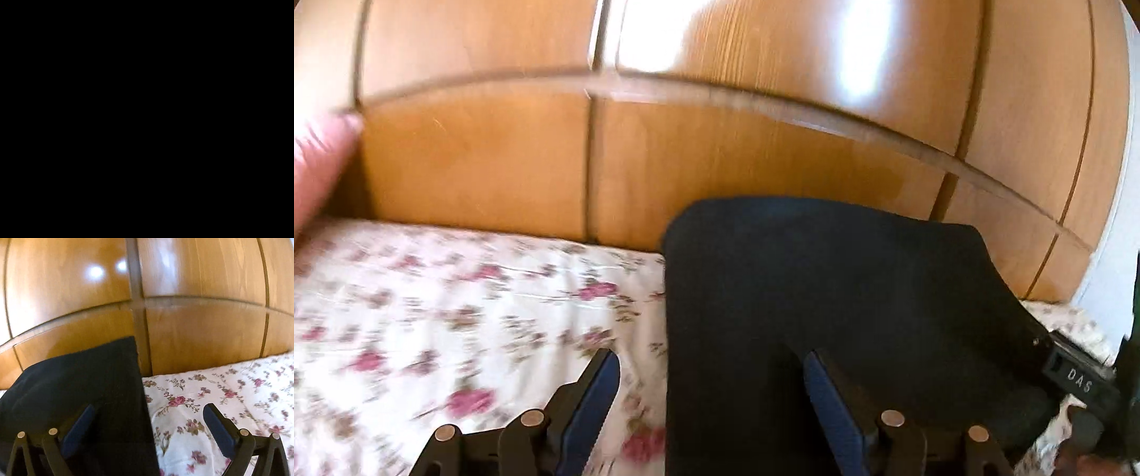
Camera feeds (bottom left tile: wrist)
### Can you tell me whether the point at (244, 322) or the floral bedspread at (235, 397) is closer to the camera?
The floral bedspread at (235, 397)

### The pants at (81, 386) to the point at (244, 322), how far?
Approx. 36.7 cm

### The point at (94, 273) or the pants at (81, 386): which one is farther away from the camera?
The point at (94, 273)

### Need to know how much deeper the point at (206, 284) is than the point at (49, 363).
Approx. 4.5 cm

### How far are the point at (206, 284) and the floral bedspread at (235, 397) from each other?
Approx. 22.6 cm

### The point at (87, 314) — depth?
Approx. 22.9 cm

